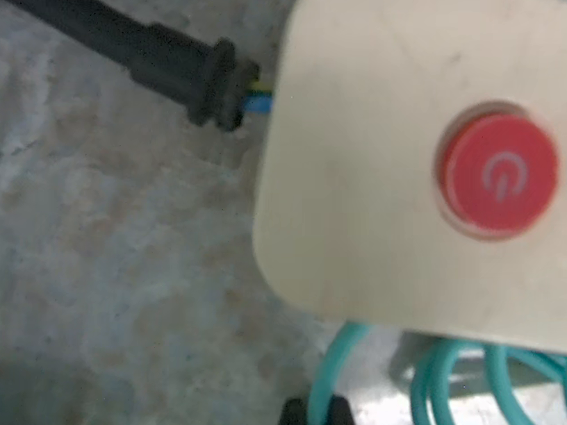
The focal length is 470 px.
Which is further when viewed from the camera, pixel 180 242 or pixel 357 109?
pixel 180 242

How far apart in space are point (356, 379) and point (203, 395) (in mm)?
32

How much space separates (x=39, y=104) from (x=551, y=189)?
0.088 meters

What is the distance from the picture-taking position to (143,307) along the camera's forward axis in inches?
3.93

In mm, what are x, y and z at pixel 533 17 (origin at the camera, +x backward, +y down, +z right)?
(-59, -25, 34)

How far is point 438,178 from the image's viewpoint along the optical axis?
6.5 cm

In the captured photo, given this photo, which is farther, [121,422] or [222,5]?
[121,422]

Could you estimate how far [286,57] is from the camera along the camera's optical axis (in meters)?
0.062

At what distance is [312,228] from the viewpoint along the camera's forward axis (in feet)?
0.219

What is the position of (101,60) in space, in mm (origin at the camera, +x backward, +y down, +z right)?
(-87, -27, -34)

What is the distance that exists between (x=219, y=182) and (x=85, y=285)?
3.3cm

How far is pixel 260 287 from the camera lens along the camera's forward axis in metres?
0.099

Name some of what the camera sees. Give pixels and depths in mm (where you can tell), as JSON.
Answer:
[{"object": "teal cable", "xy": [523, 417]}, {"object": "wooden power strip", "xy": [379, 156], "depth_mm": 64}]

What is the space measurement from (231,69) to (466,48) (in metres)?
0.036

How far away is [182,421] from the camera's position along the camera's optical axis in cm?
10.6

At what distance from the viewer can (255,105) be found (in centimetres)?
7.5

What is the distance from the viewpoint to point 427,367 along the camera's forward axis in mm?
98

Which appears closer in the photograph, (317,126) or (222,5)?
(317,126)
